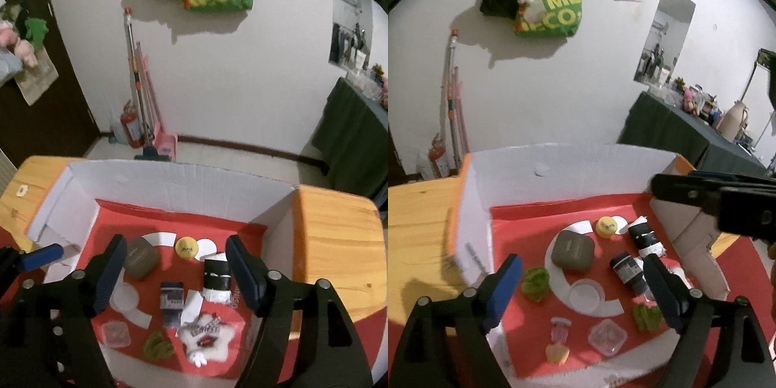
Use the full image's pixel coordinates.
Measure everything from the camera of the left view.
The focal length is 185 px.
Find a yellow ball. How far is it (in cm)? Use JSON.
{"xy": [186, 248], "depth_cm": 22.5}
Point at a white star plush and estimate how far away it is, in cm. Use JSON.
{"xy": [206, 334], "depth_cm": 15.1}
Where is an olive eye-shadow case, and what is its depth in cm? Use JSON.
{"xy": [142, 259], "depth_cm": 21.1}
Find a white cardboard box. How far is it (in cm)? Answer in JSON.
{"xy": [176, 185], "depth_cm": 19.5}
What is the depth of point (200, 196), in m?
0.20
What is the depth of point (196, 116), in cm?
111.8
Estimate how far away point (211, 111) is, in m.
1.06
